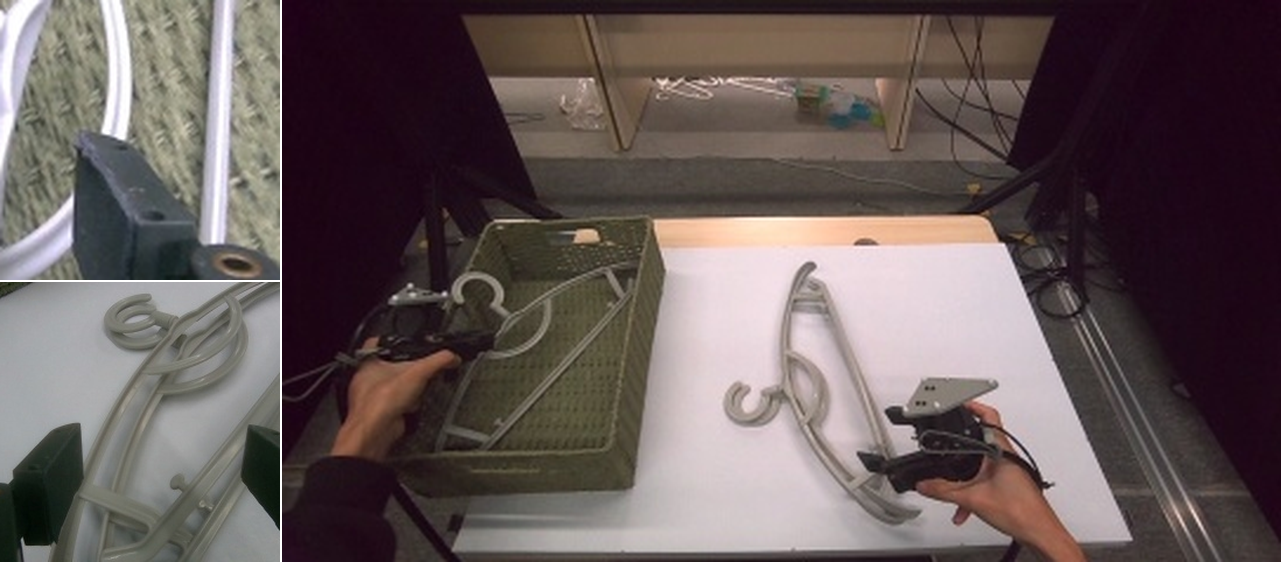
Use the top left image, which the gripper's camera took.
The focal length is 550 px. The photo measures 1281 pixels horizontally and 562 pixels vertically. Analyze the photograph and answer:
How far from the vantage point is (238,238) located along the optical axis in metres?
0.207

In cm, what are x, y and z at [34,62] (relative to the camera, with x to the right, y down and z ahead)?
(-4.2, -3.1, 21.9)

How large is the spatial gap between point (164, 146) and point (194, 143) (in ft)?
0.039

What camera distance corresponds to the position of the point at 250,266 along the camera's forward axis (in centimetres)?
7.8

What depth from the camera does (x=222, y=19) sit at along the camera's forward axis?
0.242m

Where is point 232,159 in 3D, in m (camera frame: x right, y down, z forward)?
(0.032, 0.007, 0.220)

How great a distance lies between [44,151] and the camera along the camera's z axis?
0.669ft

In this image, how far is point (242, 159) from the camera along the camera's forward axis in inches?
8.70

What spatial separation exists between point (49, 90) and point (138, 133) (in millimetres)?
38

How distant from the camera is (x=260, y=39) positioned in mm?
247

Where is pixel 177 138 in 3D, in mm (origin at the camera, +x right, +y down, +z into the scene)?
(12, 0, 218)

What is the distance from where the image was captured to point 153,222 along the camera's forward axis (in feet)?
0.260

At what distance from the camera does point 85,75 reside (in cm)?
22.2

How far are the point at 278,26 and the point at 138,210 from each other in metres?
0.188

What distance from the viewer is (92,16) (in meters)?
0.234
